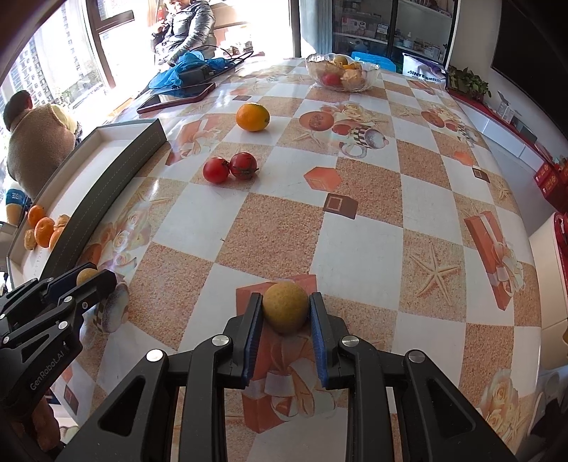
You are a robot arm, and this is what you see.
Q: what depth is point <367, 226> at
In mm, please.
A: ~154 mm
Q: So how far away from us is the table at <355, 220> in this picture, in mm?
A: ~156 mm
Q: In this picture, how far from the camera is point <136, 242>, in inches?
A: ~6.1 in
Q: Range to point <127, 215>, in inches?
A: ~6.7 in
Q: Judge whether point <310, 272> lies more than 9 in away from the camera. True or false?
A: false
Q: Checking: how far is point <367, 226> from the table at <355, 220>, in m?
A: ~0.010 m
